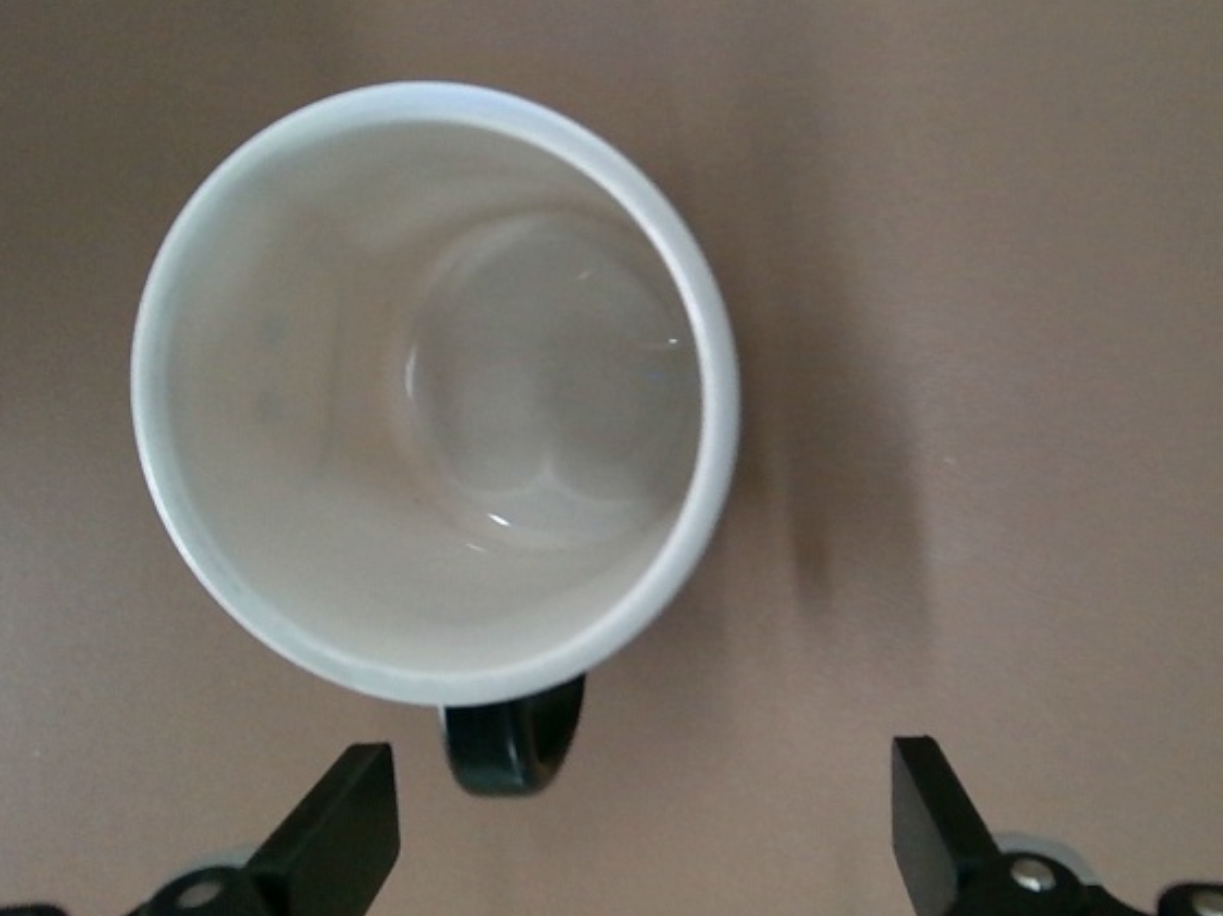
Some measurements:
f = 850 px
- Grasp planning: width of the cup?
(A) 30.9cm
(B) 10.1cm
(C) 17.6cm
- B
